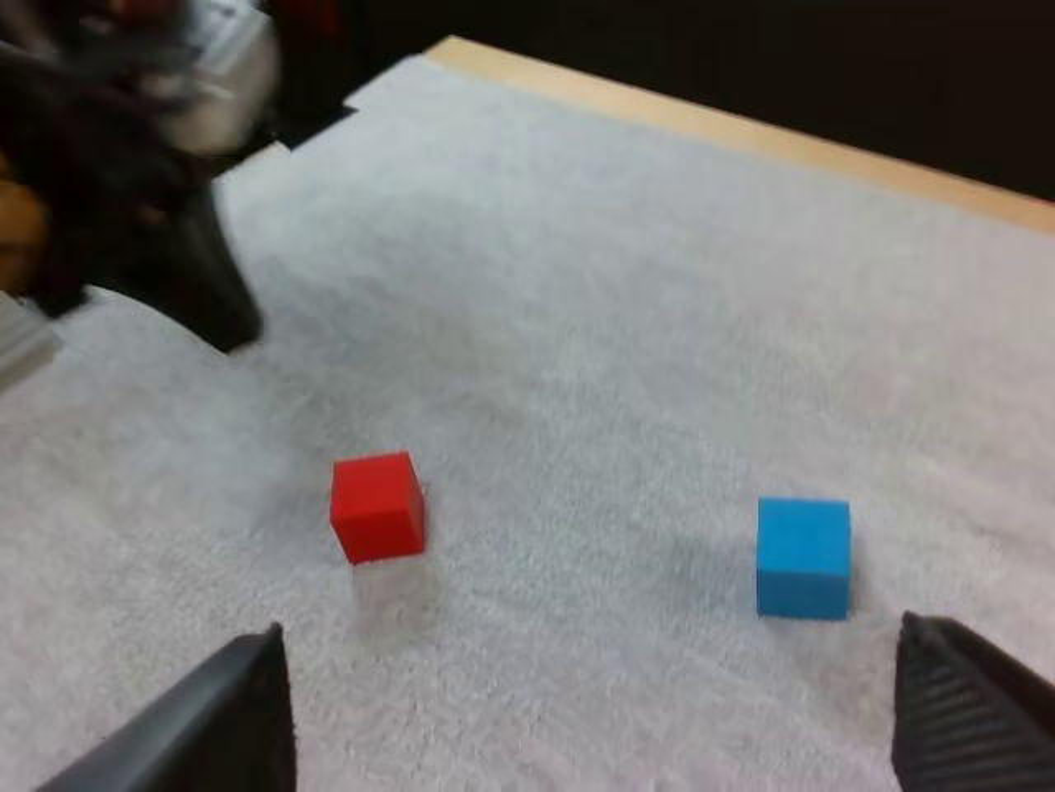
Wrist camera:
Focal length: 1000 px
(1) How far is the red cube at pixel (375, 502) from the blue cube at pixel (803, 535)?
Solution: about 205mm
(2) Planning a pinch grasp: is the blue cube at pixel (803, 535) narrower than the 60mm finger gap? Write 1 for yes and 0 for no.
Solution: 1
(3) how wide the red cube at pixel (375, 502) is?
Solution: about 46mm
